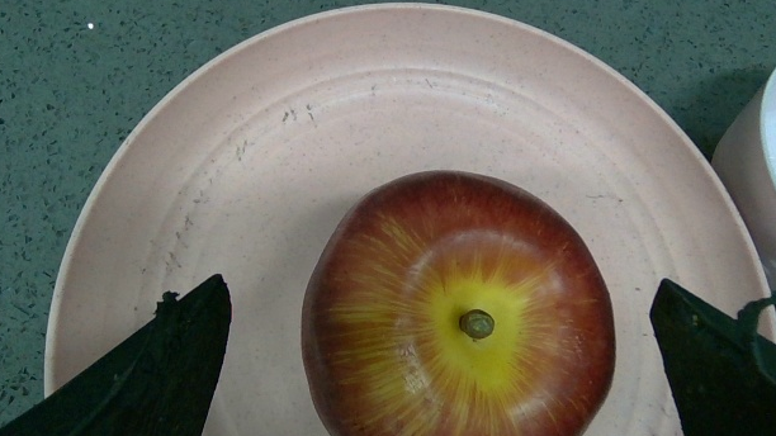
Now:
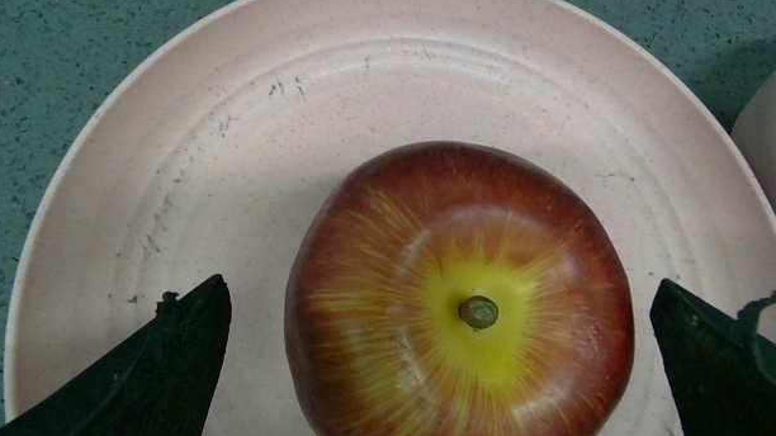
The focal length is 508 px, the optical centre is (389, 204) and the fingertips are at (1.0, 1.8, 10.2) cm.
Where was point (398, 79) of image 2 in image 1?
[402, 106]
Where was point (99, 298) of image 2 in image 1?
[126, 310]
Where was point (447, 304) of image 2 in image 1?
[449, 316]
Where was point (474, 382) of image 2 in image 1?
[473, 385]
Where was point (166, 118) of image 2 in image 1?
[188, 143]
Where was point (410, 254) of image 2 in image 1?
[416, 272]
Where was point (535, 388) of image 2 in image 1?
[527, 391]
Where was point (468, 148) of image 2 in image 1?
[468, 178]
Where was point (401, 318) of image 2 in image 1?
[409, 329]
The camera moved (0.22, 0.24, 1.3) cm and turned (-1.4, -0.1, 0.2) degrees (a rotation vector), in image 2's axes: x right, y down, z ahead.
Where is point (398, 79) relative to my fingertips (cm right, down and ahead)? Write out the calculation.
Same point in image 1: (402, 106)
Lens distortion: small
Without the rotation = (402, 106) rotated by (1.4, 0.1, -0.2) degrees = (403, 93)
Parallax in y = 93 − 79 = 14 px
Pixels from centre = 93 − 204 = -111 px
Depth = (focal length × move down − pixels from centre × move ahead) / parallax = (508 × 0.24 − (-111) × 1.3) / 14 = (121.92 − (-144.3)) / 14 = 266.22 / 14 = 19.0 cm
Right of the camera = (x − centre x) × depth / focal length = (398 − 389) × 19.0 / 508 = 0.3 cm
Down from the camera = (y − centre y) × depth / focal length = (79 − 204) × 19.0 / 508 = -4.7 cm
Offset = (right, down, depth) − fingertips = (0.3, -4.7, 19.0) − (1.0, 1.8, 10.2) = (-0.7, -6.5, 8.8) cm
Would the fingertips close on that exact spot? no
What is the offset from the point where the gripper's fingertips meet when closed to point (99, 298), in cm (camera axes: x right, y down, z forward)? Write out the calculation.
Same point in image 1: (126, 310)
Lens distortion: small
Without the rotation = (126, 310) rotated by (1.4, 0.1, -0.2) degrees = (129, 298)
Parallax in x = 129 − 99 = 30 px
Pixels from centre = 129 − 389 = -260 px
Depth = (focal length × move right − pixels from centre × move ahead) / parallax = (508 × 0.22 − (-260) × 1.3) / 30 = (111.76 − (-338)) / 30 = 449.76 / 30 = 15.0 cm
Right of the camera = (x − centre x) × depth / focal length = (99 − 389) × 15.0 / 508 = -8.6 cm
Down from the camera = (y − centre y) × depth / focal length = (298 − 204) × 15.0 / 508 = 2.8 cm
Offset = (right, down, depth) − fingertips = (-8.6, 2.8, 15.0) − (1.0, 1.8, 10.2) = (-9.6, 1.0, 4.8) cm
Would the fingertips close on that exact spot? no
